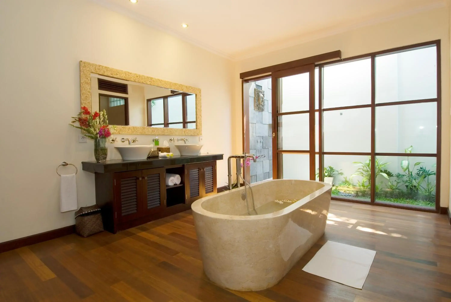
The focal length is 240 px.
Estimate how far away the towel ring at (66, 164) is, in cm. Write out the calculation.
Edges: (55, 170), (77, 167)
Physical size ≈ 24.4 cm
Size in pixels = √((77 − 55)² + (170 − 167)²) = 22 px
Depth = focal length × physical size / size in pixels = 240 × 24.4 / 22 = 266.2 cm
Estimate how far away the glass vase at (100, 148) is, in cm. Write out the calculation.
Edges: (100, 138), (100, 161)
Physical size ≈ 27.8 cm
Size in pixels = 161 − 138 = 23 px
Depth = focal length × physical size / size in pixels = 240 × 27.8 / 23 = 290.1 cm
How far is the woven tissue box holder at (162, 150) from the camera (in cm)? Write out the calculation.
Edges: (156, 149), (170, 149)
Physical size ≈ 20.2 cm
Size in pixels = 170 − 156 = 14 px
Depth = focal length × physical size / size in pixels = 240 × 20.2 / 14 = 346.3 cm
